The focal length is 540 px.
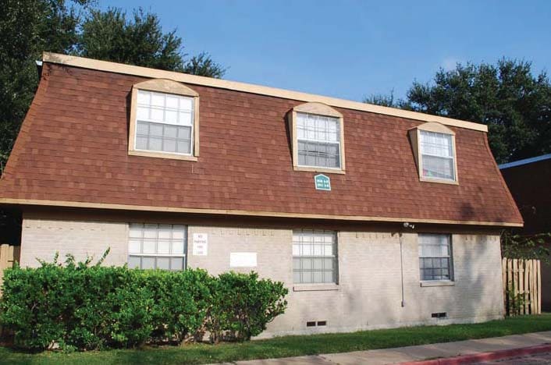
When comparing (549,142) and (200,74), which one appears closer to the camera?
(200,74)

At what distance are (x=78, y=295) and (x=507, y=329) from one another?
9.92 metres

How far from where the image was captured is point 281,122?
14.3m

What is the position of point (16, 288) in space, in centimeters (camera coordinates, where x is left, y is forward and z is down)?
(453, 950, 187)

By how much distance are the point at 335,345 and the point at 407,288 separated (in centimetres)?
465

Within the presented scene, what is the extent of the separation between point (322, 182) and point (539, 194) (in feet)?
39.3

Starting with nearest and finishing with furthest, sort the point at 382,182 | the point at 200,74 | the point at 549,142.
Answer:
the point at 382,182 < the point at 200,74 < the point at 549,142

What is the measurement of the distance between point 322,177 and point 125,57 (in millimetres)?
15053

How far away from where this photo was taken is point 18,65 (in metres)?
18.8

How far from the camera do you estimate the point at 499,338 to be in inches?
480

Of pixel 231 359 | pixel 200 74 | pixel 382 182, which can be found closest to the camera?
pixel 231 359

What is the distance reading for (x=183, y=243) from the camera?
12.3 m

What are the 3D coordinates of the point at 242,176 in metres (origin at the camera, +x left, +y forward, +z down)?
(0.79, 12.88, -0.14)

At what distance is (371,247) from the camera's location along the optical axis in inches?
565

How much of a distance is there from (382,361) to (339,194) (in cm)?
527

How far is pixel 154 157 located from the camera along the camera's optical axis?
1225cm

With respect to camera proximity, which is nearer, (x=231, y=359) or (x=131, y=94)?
(x=231, y=359)

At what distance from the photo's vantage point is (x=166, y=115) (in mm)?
12773

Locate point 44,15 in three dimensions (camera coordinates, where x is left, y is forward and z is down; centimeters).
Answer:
(711, 1672, -514)

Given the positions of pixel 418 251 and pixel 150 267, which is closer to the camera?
pixel 150 267

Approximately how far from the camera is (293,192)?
13312 mm

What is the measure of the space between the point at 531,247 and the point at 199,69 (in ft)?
56.1

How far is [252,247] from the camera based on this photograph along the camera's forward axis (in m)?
12.9
